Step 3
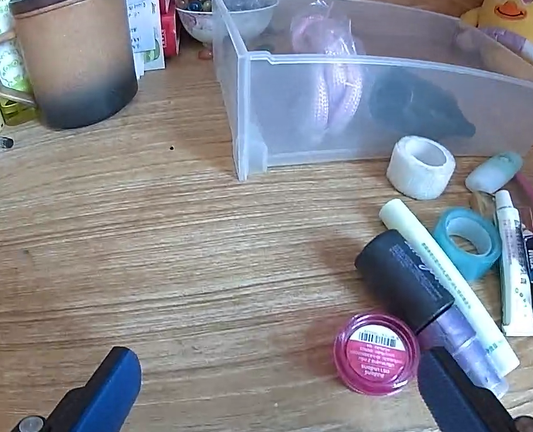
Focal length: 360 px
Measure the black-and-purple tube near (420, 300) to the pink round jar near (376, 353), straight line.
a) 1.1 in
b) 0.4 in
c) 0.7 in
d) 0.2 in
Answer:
a) 1.1 in
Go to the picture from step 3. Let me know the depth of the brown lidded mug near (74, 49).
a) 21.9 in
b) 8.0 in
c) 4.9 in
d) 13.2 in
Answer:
b) 8.0 in
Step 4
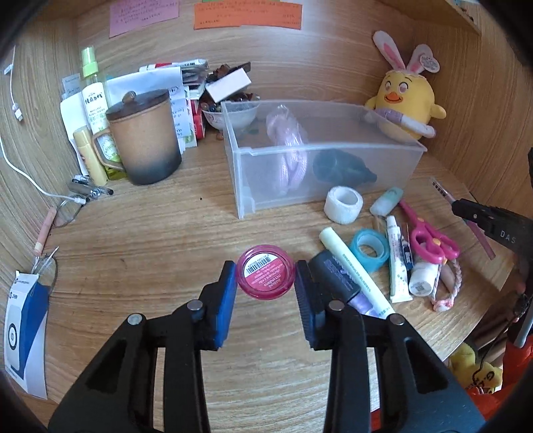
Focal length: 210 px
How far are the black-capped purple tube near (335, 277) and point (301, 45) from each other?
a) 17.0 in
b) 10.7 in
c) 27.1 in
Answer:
a) 17.0 in
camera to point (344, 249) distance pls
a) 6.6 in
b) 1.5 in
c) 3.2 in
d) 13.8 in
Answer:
a) 6.6 in
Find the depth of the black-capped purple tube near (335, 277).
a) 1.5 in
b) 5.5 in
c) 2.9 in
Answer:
b) 5.5 in
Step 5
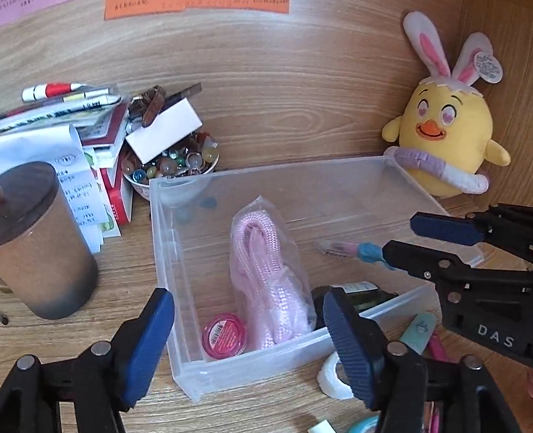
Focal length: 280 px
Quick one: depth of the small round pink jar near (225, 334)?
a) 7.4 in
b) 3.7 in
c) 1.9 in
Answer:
a) 7.4 in
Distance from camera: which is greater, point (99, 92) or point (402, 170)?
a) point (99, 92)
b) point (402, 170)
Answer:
b) point (402, 170)
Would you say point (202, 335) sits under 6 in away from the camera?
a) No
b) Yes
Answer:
a) No
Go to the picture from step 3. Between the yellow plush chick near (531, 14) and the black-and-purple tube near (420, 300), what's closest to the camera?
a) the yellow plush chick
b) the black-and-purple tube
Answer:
b) the black-and-purple tube
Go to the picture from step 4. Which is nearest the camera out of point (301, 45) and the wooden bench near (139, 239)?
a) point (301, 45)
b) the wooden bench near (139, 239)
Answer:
b) the wooden bench near (139, 239)
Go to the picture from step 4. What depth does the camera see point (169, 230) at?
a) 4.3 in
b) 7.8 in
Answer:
b) 7.8 in
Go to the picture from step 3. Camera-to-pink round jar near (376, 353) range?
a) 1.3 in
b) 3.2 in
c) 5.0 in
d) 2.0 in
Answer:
c) 5.0 in
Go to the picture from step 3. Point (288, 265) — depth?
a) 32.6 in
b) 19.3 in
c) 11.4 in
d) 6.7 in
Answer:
d) 6.7 in
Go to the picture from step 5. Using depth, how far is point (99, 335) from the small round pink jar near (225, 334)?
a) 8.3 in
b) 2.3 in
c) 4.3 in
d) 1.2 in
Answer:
c) 4.3 in
